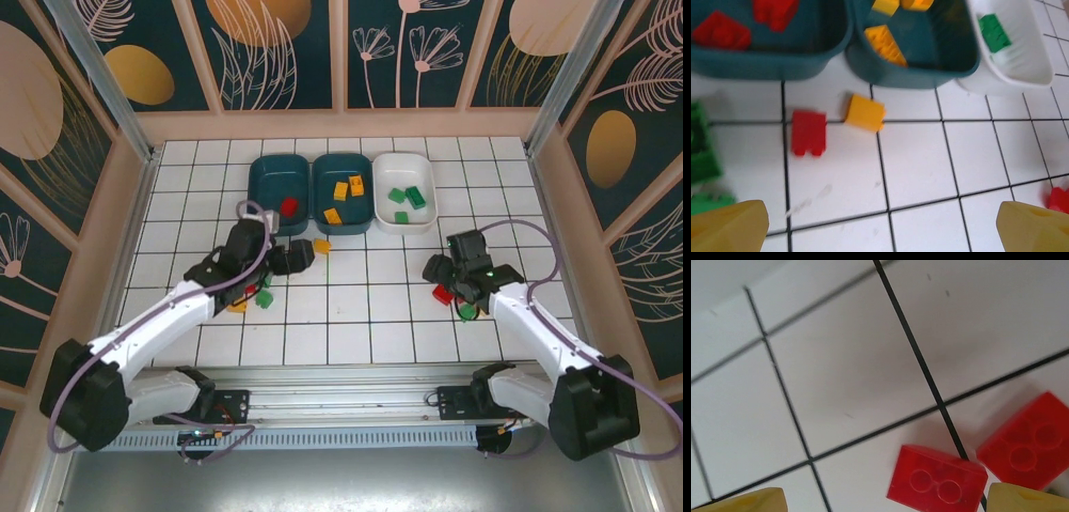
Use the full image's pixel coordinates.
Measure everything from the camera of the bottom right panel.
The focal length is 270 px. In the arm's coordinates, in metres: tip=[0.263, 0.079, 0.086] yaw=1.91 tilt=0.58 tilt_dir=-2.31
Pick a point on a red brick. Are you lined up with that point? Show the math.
Red brick: at (938, 487)
Spot straight below the gripper: (917, 466)
Error right in the picture ≈ 0.011 m
Error up in the picture ≈ -0.011 m
Picture right, in the arm's axes = (cos(yaw), sin(yaw)) = (cos(1.91), sin(1.91)) = (-0.333, 0.943)
Picture up, in the arm's axes = (-sin(yaw), cos(yaw)) = (-0.943, -0.333)
Move = error right × picture right + error up × picture up = 0.011 × (-0.333, 0.943) + (-0.011) × (-0.943, -0.333) = (0.007, 0.014) m
New position = tip + move = (0.263, 0.079) + (0.007, 0.014) = (0.270, 0.093) m
Length of the move = √(0.007² + 0.014²) = 0.016 m
Lined up (within 0.02 m)? 0.016 < 0.02, so yes
